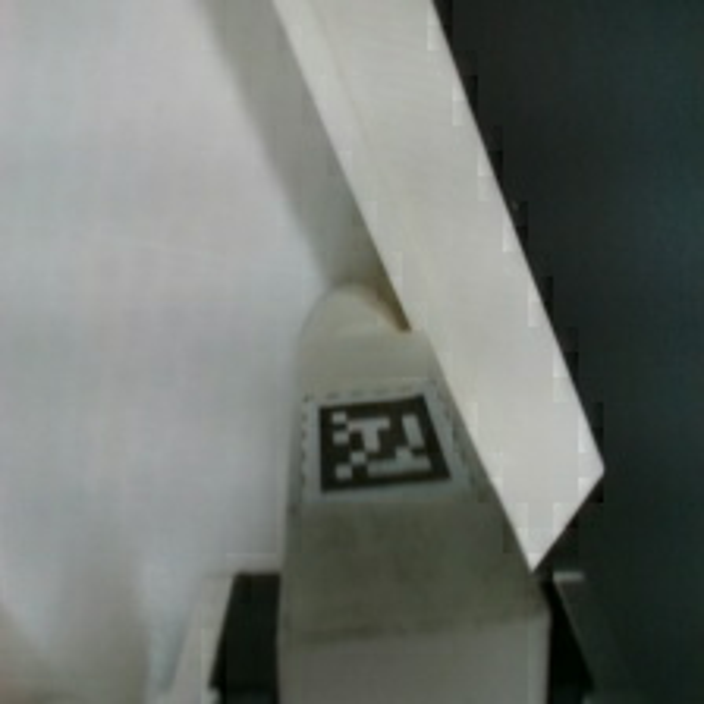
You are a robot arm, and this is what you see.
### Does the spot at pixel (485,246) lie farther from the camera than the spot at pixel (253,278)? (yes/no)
No

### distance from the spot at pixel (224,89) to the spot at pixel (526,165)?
8.5 centimetres

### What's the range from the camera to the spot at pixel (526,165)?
14.3 centimetres

